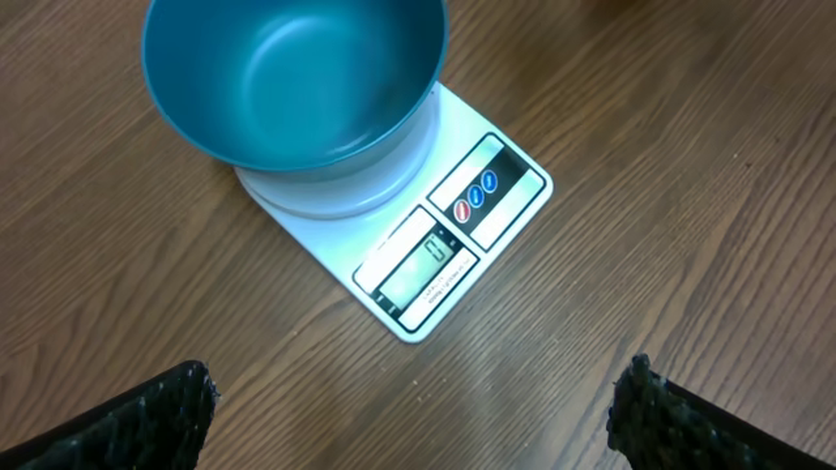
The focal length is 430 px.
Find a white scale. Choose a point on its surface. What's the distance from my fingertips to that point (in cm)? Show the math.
Where the fingertips would meet: at (415, 386), depth ≈ 9.5 cm
White scale: at (408, 226), depth ≈ 28.2 cm
Ahead = object depth − fingertip depth = 28.2 − 9.5 = 18.7 cm
Right of the fingertips ≈ -0.7 cm
Down from the fingertips ≈ -4.0 cm
Straight-line distance = √(ahead² + right² + down²) = √(18.7² + (-0.7)² + (-4.0)²) = 19.1 cm
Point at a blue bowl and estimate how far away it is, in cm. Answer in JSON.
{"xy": [289, 78], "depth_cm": 28.6}
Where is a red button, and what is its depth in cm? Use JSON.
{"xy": [463, 208], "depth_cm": 28.7}
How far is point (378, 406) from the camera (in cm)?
27.5
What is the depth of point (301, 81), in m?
0.287
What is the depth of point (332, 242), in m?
0.279
